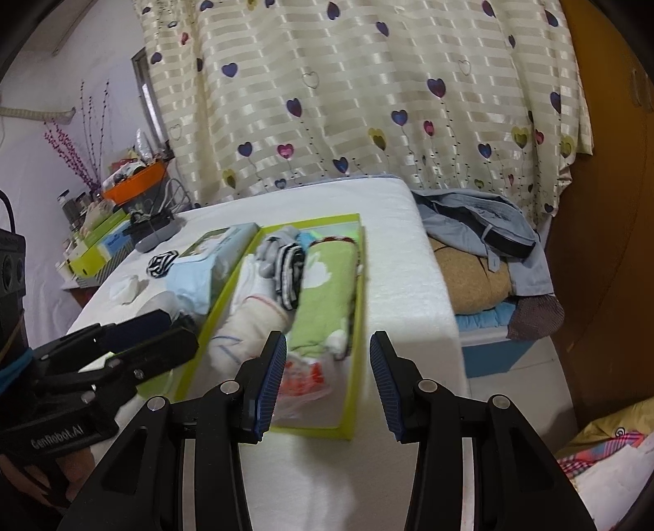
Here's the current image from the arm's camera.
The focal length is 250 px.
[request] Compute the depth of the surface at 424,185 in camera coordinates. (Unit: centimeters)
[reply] 70.6 cm
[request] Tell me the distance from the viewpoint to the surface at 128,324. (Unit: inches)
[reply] 5.3 in
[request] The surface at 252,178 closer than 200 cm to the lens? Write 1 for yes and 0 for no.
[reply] 1
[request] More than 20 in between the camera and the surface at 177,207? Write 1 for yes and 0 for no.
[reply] 1
